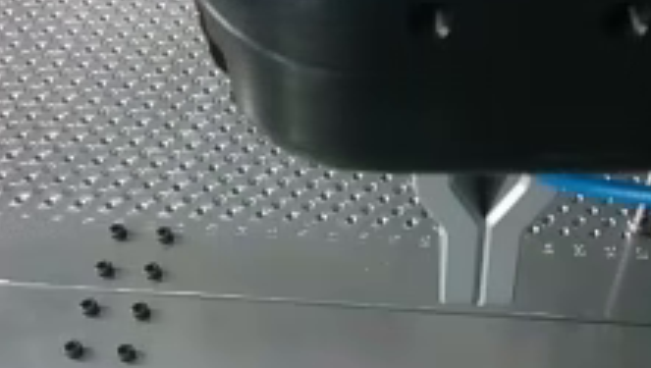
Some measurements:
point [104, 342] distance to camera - 53.2 centimetres
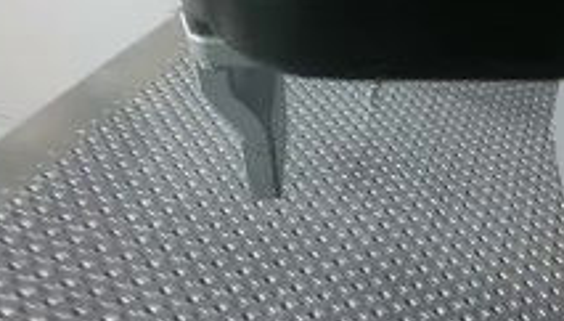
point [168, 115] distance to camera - 75.3 centimetres
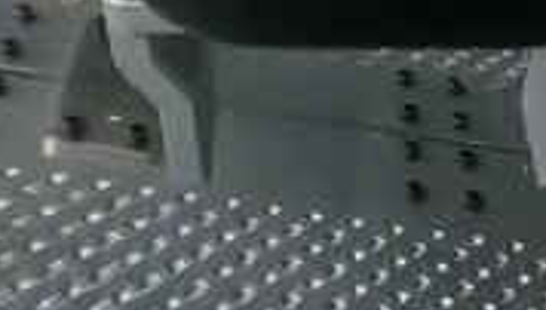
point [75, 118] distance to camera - 44.7 centimetres
